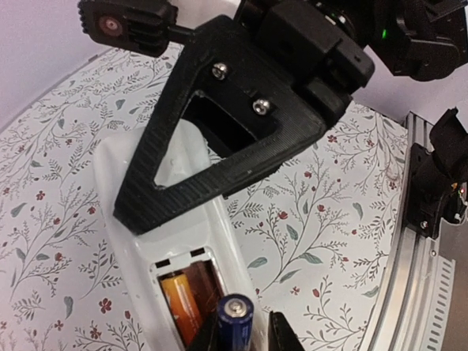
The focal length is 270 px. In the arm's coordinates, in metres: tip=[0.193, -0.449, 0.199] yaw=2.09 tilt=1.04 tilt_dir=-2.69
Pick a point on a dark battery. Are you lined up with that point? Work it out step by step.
Dark battery: at (235, 308)
Going straight down, the gripper lands at: (245, 325)
Offset right in the picture ≈ -0.006 m
Offset up in the picture ≈ 0.002 m
Picture right, in the arm's axes = (cos(yaw), sin(yaw)) = (cos(2.09), sin(2.09)) = (-0.496, 0.868)
Picture up, in the arm's axes = (-sin(yaw), cos(yaw)) = (-0.868, -0.496)
Move = offset right × picture right + offset up × picture up = -0.006 × (-0.496, 0.868) + 0.002 × (-0.868, -0.496) = (0.001, -0.006) m
New position = tip + move = (0.193, -0.449) + (0.001, -0.006) = (0.194, -0.455) m
Length of the move = √(0.001² + (-0.006)²) = 0.006 m
Lined up (within 0.02 m)? 0.006 < 0.02, so yes
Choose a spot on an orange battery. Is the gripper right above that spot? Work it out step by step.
Orange battery: at (177, 290)
Going straight down, the gripper lands at: (245, 325)
Offset right in the picture ≈ -0.025 m
Offset up in the picture ≈ 0.011 m
Picture right, in the arm's axes = (cos(yaw), sin(yaw)) = (cos(2.09), sin(2.09)) = (-0.496, 0.868)
Picture up, in the arm's axes = (-sin(yaw), cos(yaw)) = (-0.868, -0.496)
Move = offset right × picture right + offset up × picture up = -0.025 × (-0.496, 0.868) + 0.011 × (-0.868, -0.496) = (0.003, -0.027) m
New position = tip + move = (0.193, -0.449) + (0.003, -0.027) = (0.196, -0.476) m
Length of the move = √(0.003² + (-0.027)²) = 0.027 m
Lined up (within 0.02 m)? 0.027 ≥ 0.02, so no
